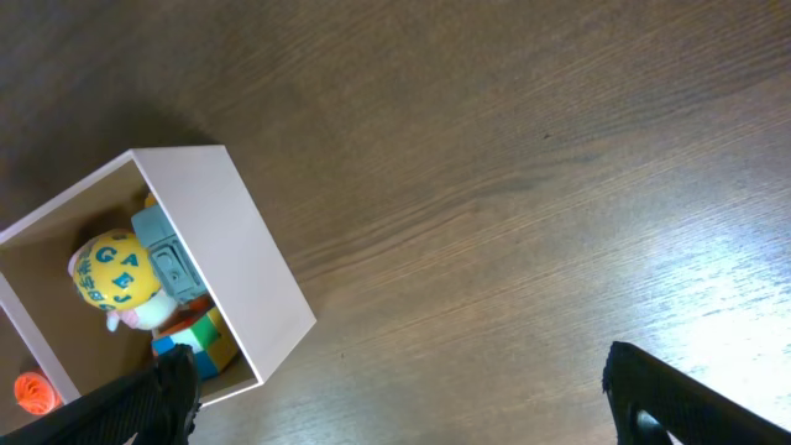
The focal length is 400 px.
<question>Tell me if the yellow ball is further right than the fingers. Yes or no?</question>
<answer>No</answer>
<question>How far must the end effector move forward until its tips are level with the yellow ball?</question>
<answer>Around 7.7 in</answer>
